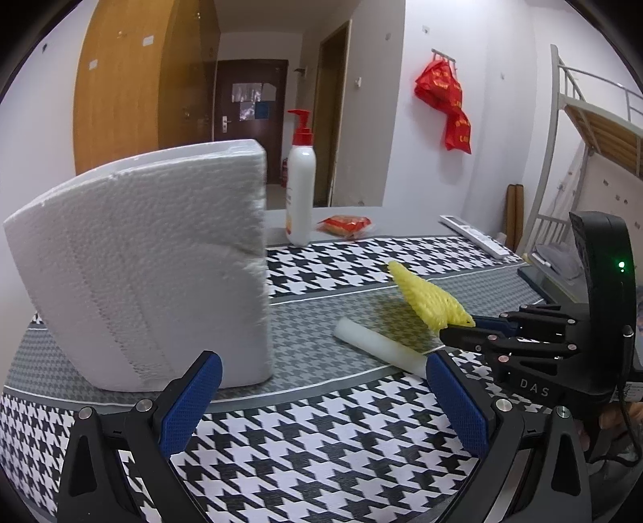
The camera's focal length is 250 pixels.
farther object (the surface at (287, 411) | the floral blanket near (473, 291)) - No floral blanket in view.
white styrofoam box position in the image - (149, 258)
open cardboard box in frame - False.
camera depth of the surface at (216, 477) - 11.0 centimetres.
